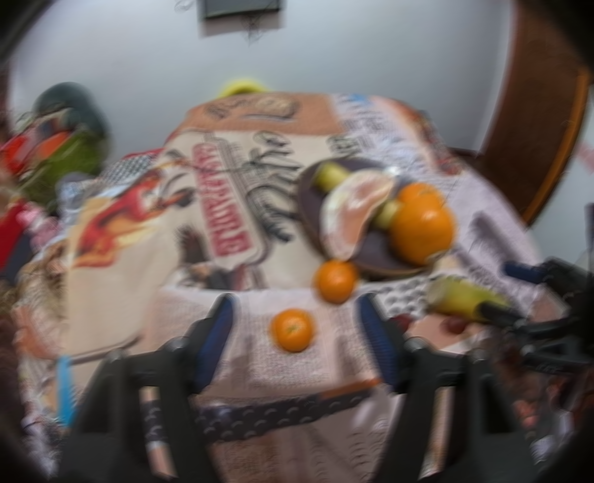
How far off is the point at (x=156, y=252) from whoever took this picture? 8.2 inches.
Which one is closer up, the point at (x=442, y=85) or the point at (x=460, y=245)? The point at (x=460, y=245).
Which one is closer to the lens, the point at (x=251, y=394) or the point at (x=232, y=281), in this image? The point at (x=251, y=394).
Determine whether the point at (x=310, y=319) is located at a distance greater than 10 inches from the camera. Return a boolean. False
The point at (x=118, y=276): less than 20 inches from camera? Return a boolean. True
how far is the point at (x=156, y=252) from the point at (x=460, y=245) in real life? 14.6 inches.
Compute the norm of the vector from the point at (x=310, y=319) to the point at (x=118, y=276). 8.0 inches.
